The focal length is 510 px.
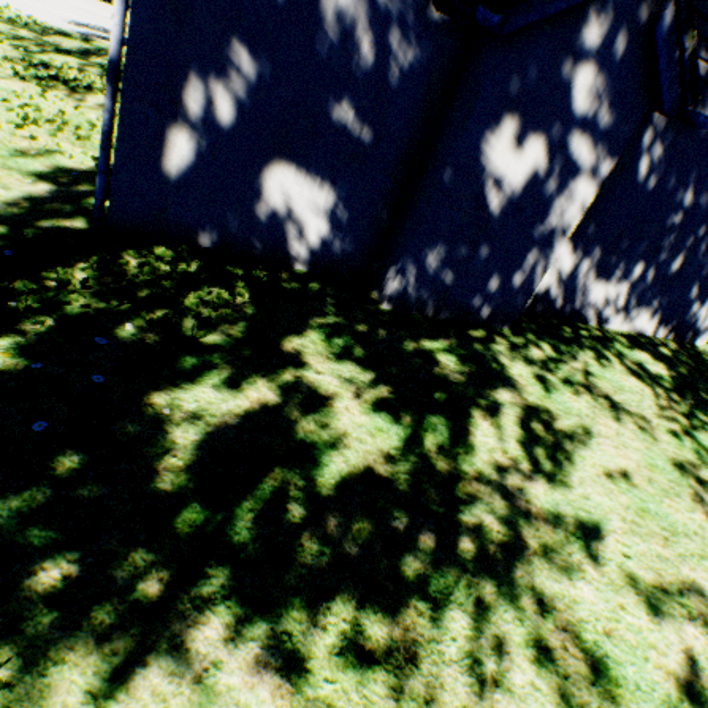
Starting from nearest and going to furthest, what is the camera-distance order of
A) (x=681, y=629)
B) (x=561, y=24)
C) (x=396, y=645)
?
(x=396, y=645) < (x=681, y=629) < (x=561, y=24)

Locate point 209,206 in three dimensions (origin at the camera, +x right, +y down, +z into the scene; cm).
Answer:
(-155, -159, 535)

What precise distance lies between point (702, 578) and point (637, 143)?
5.02 metres

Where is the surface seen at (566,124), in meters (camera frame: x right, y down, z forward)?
(2.22, -2.42, 5.22)

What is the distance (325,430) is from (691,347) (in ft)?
27.0

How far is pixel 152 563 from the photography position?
2.76 meters

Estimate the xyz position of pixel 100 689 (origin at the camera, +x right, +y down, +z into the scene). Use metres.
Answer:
(-1.10, 1.45, 2.26)

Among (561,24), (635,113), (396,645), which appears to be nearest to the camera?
(396,645)

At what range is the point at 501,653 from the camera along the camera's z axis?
309 centimetres

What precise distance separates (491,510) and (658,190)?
5497 mm

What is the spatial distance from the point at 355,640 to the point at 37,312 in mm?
3306

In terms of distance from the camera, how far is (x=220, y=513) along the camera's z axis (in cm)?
314

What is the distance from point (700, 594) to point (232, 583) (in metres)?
3.70

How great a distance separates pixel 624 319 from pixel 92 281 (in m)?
7.92

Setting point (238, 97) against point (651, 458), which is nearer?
point (238, 97)

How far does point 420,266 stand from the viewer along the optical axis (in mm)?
5872

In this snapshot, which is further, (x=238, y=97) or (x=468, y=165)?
(x=468, y=165)

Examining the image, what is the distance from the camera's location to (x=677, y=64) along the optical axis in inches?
198

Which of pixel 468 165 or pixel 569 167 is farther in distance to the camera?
pixel 569 167

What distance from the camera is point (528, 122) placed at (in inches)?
200

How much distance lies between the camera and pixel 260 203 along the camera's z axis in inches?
216

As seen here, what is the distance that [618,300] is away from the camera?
812cm

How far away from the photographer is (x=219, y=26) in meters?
4.35
